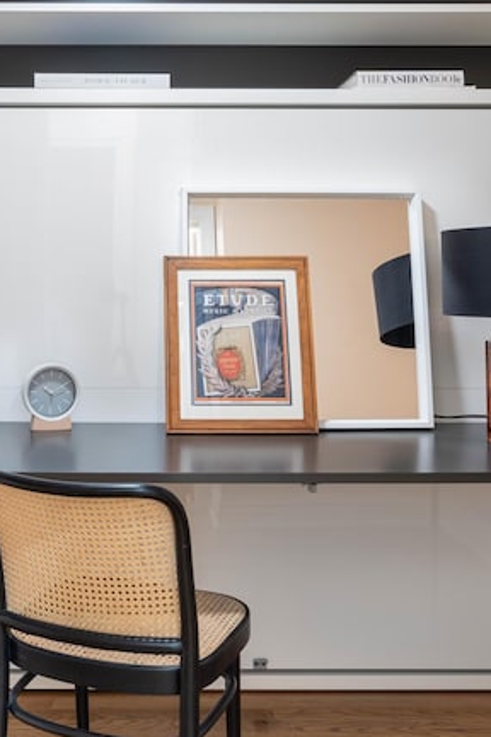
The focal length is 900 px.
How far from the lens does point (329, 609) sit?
283 centimetres

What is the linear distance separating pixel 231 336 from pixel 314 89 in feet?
2.87

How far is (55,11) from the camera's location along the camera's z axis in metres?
2.54

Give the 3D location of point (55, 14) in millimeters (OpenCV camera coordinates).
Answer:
(-569, -1064, 2568)

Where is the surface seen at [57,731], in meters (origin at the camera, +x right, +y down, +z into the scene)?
(-0.37, 0.70, 1.82)

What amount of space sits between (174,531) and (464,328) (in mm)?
1476

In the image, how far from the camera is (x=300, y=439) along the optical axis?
2507 mm

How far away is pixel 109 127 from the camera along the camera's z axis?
2.61 m

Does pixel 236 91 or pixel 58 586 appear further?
pixel 236 91

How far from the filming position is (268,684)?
2.83 meters

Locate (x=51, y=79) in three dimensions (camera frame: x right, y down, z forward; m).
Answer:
(-0.58, -0.87, 2.59)

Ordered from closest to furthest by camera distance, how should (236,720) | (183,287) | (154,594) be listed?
(154,594)
(236,720)
(183,287)

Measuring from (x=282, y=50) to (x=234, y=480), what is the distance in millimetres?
1663

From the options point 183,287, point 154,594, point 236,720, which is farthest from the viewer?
point 183,287

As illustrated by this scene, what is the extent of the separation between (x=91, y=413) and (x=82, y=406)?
0.03 metres

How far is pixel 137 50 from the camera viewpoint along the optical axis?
2956 millimetres

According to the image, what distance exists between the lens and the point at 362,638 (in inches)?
112

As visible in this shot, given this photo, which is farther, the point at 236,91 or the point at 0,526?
the point at 236,91

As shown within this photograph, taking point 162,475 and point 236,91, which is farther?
point 236,91

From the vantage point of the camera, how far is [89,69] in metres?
2.96

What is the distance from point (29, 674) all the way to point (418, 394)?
4.52ft

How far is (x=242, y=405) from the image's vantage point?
256cm

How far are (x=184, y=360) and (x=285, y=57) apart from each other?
3.90 ft
